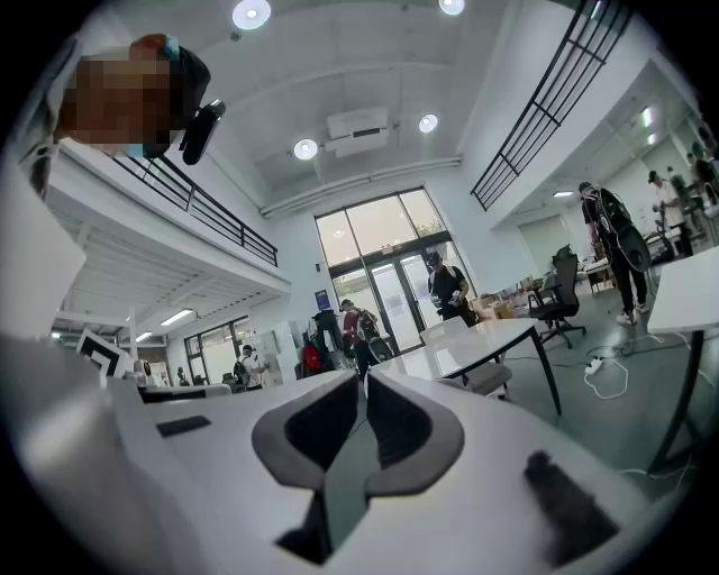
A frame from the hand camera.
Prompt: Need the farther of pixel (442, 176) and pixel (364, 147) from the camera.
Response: Pixel (442, 176).

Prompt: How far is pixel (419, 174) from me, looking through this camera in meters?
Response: 4.74 m.

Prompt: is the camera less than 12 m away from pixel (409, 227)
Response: Yes.

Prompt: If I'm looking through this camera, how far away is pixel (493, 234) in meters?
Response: 4.15 m.

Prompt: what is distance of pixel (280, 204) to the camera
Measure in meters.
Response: 4.36 m.

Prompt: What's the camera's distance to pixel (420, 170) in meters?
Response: 4.49 m.

